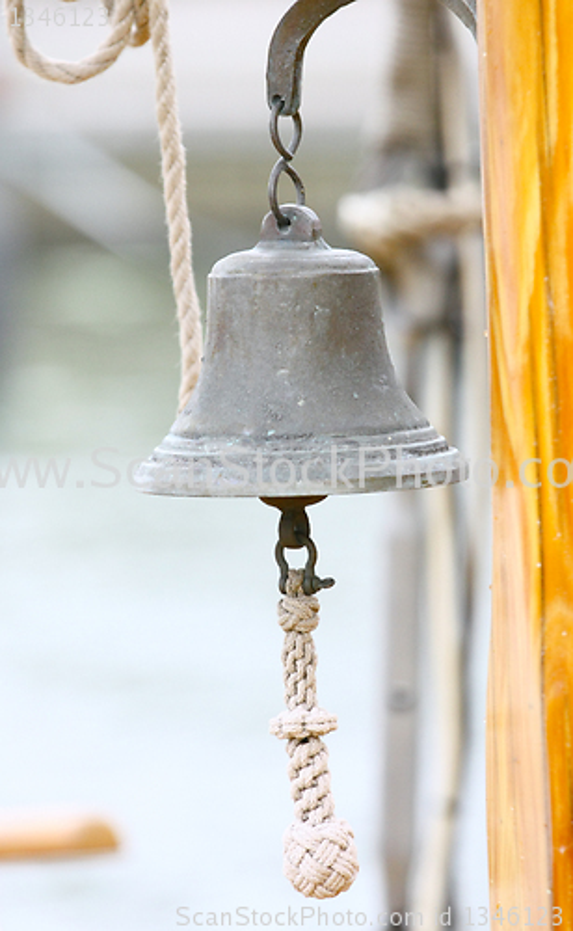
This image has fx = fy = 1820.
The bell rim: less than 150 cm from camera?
yes
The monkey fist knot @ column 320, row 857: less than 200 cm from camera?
yes
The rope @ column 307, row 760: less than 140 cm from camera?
yes
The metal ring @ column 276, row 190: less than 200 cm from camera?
yes
